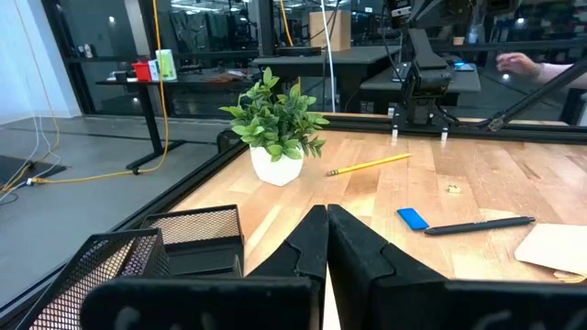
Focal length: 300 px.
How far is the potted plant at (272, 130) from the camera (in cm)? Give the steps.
Actual span ≈ 13.2 cm
Edge pixels: (250, 149), (312, 96)
Apparent span = √((312 − 250)² + (149 − 96)²) = 82 px
Distance from the camera = focal length × actual span / apparent span = 300 × 13.2 / 82 = 48.3 cm
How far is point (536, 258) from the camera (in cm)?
30.6
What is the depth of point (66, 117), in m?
4.390
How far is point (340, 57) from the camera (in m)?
1.101
